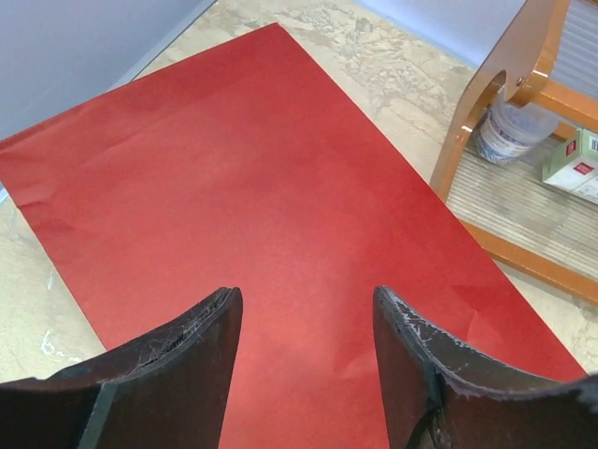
- Work out which of the spot at (58, 318) and the spot at (184, 335) is closer to the camera.
a. the spot at (184, 335)
b. the spot at (58, 318)
- a
- Compared with the spot at (215, 297), is the spot at (249, 57) closer to the camera?
a. Yes
b. No
- b
- What distance separates the spot at (72, 281) from the camera?
a. 30.2 inches
b. 9.7 inches
c. 14.2 inches
d. 20.7 inches
- b
- Quick one: the spot at (7, 94) or the spot at (368, 258), which is farther out from the camera?
a. the spot at (7, 94)
b. the spot at (368, 258)
- a
- how far is it the spot at (7, 94) to the spot at (72, 281)
a. 5.8 inches
b. 18.7 inches
c. 12.6 inches
d. 8.6 inches
- d
